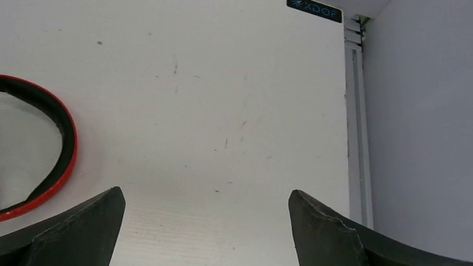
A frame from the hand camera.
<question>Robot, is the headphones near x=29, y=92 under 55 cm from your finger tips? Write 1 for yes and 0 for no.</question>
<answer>1</answer>
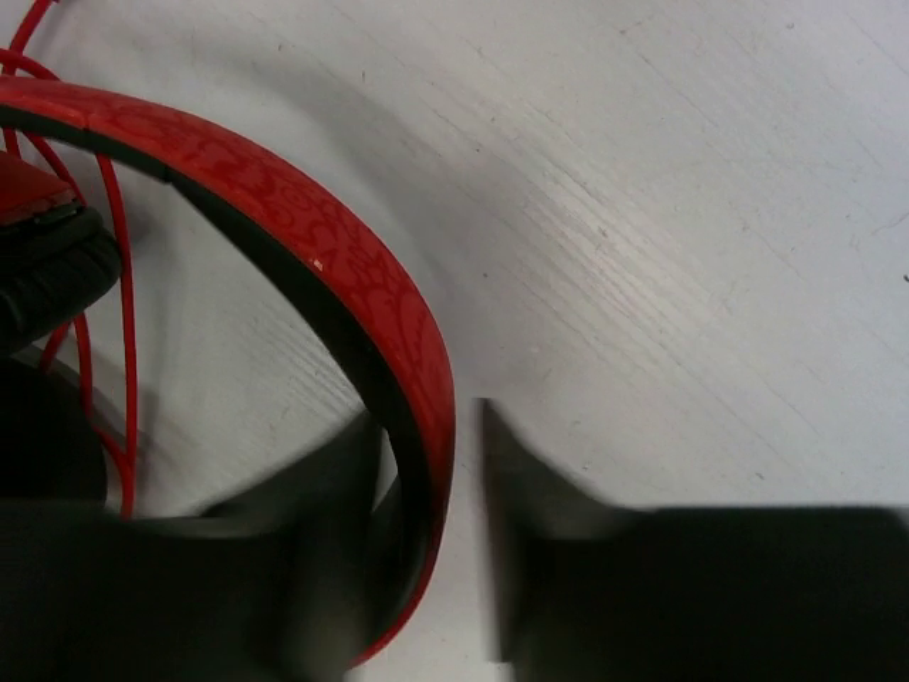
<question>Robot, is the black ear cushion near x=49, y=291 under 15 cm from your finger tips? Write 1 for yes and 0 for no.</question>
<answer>1</answer>
